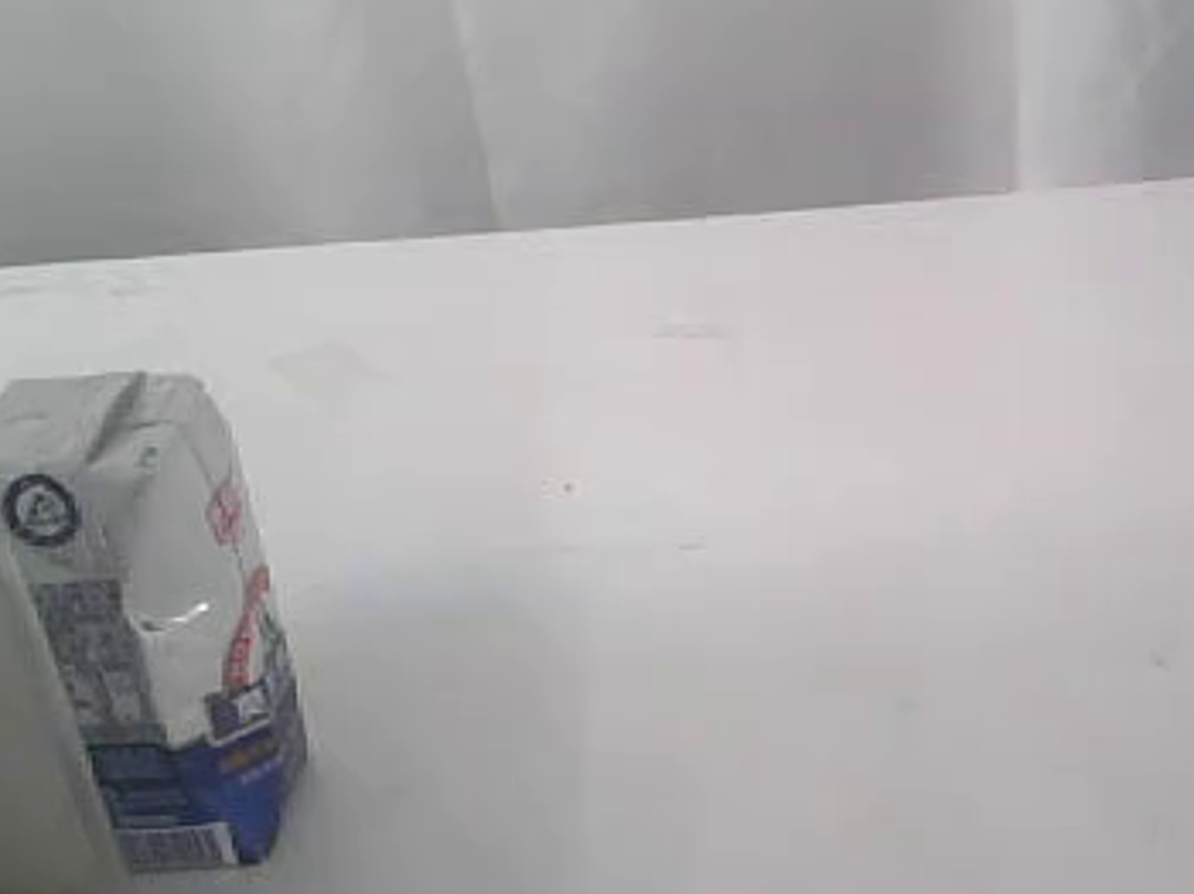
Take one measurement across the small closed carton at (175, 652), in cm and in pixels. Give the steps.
Actual size ≈ 11.2 cm
Endpoints: (56, 378), (265, 857)
Size in the image = √((265 - 56)² + (857 - 378)²) = 523 px
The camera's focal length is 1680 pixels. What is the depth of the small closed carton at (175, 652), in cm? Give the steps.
Distance from the camera = focal length × actual size / size in the image = 1680 × 11.2 / 523 = 36.0 cm
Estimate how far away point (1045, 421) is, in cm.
53.9
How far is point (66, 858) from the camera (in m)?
0.275
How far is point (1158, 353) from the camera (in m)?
0.573
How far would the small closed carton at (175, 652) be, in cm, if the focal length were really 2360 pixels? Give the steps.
Distance from the camera = focal length × actual size / size in the image = 2360 × 11.2 / 523 = 50.5 cm
